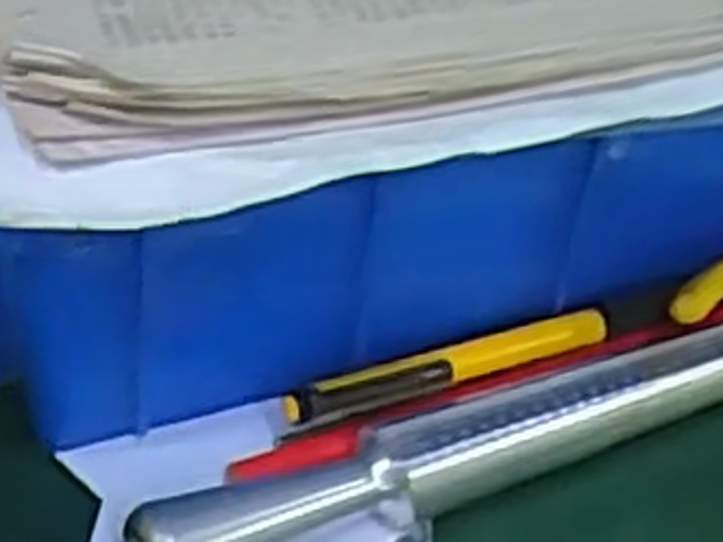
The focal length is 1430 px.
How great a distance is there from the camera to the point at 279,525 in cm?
31.8

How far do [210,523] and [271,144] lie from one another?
86 mm

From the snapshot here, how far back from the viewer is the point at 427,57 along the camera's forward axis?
304 mm

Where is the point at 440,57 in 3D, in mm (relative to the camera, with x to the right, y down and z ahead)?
(15, -44, 305)

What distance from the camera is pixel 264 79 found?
0.290m

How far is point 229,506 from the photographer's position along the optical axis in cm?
31.4

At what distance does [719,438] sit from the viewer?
0.372 meters

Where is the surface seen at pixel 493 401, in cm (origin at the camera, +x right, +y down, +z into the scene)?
(2.9, 3.0, 34.4)

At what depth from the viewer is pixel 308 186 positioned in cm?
27.8

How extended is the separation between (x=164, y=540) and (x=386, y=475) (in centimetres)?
5.5

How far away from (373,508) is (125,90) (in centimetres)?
11.3

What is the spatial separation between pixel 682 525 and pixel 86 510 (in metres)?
0.136

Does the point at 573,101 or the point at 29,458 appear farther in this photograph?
the point at 29,458

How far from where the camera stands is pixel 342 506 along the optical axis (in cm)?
32.8

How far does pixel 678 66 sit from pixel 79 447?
15.8 cm

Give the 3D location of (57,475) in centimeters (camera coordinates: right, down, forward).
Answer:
(-7.2, 4.9, 33.9)

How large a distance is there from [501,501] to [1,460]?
11.9cm

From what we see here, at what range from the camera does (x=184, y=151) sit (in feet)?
0.919

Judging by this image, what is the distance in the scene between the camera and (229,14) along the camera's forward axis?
1.022 ft
